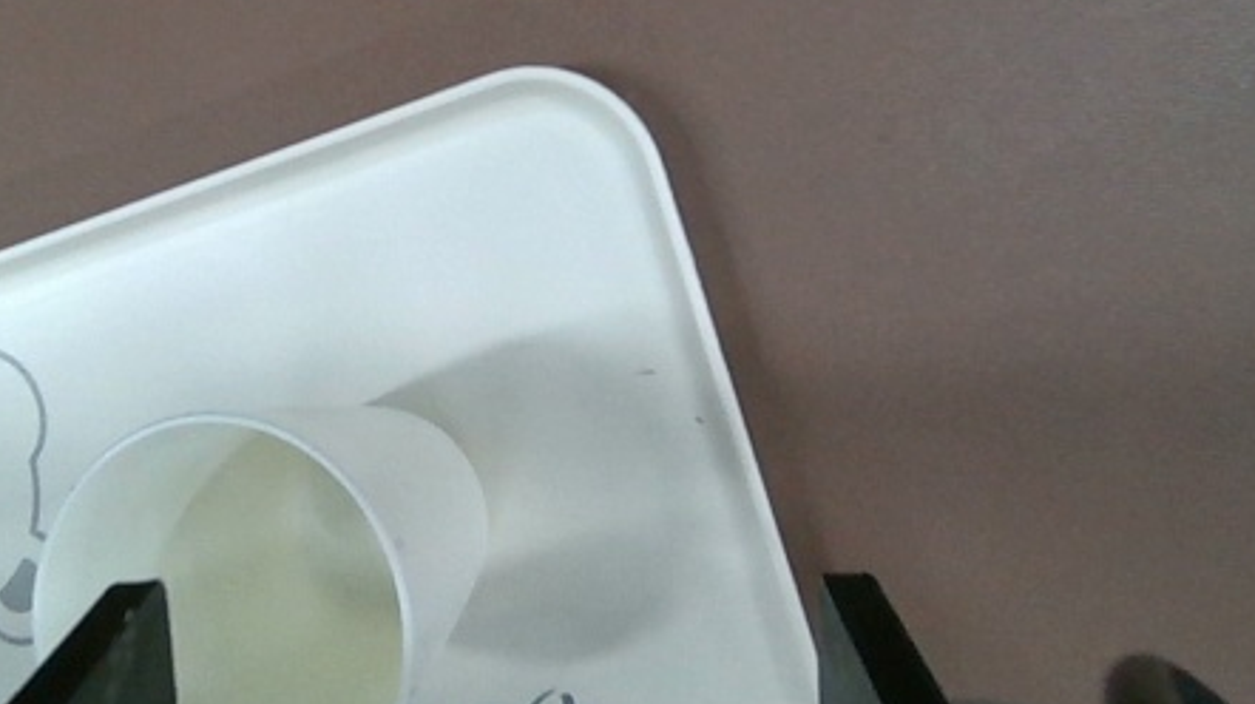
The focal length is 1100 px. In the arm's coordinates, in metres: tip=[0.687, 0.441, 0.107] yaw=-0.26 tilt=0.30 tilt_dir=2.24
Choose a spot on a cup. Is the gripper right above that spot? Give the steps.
Cup: pixel (310, 537)
Spot straight below the gripper: (623, 467)
Offset right in the picture ≈ -0.077 m
Offset up in the picture ≈ -0.017 m
Picture right, in the arm's axes = (cos(yaw), sin(yaw)) = (cos(-0.26), sin(-0.26)) = (0.966, -0.257)
Picture up, in the arm's axes = (-sin(yaw), cos(yaw)) = (0.257, 0.966)
Move = offset right · picture right + offset up · picture up = -0.077 · (0.966, -0.257) + (-0.017) · (0.257, 0.966) = (-0.079, 0.003) m
Target = tip + move = (0.687, 0.441) + (-0.079, 0.003) = (0.608, 0.444) m
Length of the move = √((-0.079)² + 0.003²) = 0.079 m
Lined up (within 0.02 m)? 0.079 ≥ 0.02, so no
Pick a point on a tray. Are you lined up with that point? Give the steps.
Tray: pixel (467, 259)
Spot straight below the gripper: (623, 467)
Offset right in the picture ≈ -0.038 m
Offset up in the picture ≈ 0.051 m
Picture right, in the arm's axes = (cos(yaw), sin(yaw)) = (cos(-0.26), sin(-0.26)) = (0.966, -0.257)
Picture up, in the arm's axes = (-sin(yaw), cos(yaw)) = (0.257, 0.966)
Move = offset right · picture right + offset up · picture up = -0.038 · (0.966, -0.257) + 0.051 · (0.257, 0.966) = (-0.024, 0.059) m
Target = tip + move = (0.687, 0.441) + (-0.024, 0.059) = (0.663, 0.500) m
Length of the move = √((-0.024)² + 0.059²) = 0.064 m
Lined up (within 0.02 m)? 0.064 ≥ 0.02, so no
